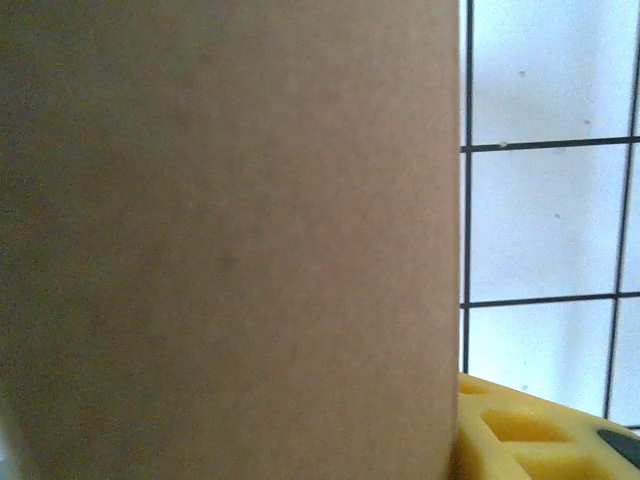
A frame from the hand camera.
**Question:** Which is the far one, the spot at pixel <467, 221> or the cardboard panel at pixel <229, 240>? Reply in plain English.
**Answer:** Ranking the spot at pixel <467, 221> and the cardboard panel at pixel <229, 240> by depth, the farther comes out as the spot at pixel <467, 221>.

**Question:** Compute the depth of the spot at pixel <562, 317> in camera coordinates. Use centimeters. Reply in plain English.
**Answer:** The spot at pixel <562, 317> appears at a camera distance of 26.1 centimeters.

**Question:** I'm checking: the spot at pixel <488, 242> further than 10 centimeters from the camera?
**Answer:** Yes.

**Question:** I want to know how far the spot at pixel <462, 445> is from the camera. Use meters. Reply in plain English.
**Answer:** The distance between the lens and the spot at pixel <462, 445> is 0.063 meters.

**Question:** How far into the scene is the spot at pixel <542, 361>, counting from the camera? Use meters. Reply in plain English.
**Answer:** From the lens, the spot at pixel <542, 361> is about 0.267 meters away.

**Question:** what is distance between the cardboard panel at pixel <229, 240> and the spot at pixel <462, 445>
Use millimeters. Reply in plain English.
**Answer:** The vector from the cardboard panel at pixel <229, 240> to the spot at pixel <462, 445> has a length of 49 millimeters.

